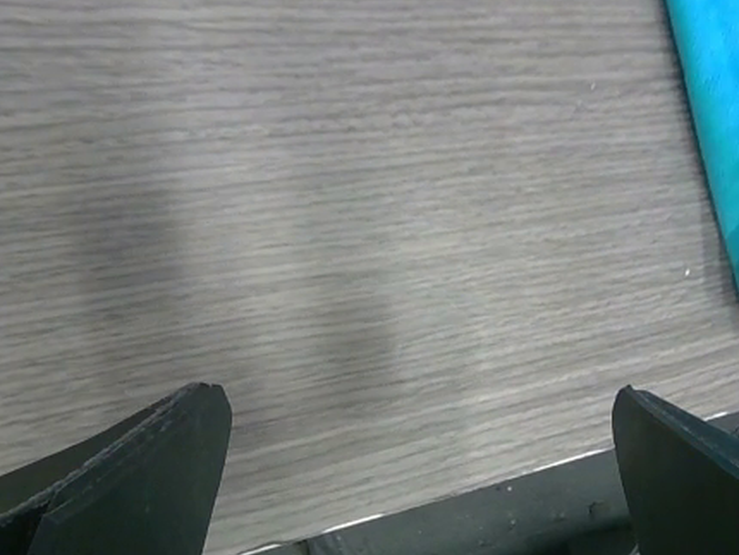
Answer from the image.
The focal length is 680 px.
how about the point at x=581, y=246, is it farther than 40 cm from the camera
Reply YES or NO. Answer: NO
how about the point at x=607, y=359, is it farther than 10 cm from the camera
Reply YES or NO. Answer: YES
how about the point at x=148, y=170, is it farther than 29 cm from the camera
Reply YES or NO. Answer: NO
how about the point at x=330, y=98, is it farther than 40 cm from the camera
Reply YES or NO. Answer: NO
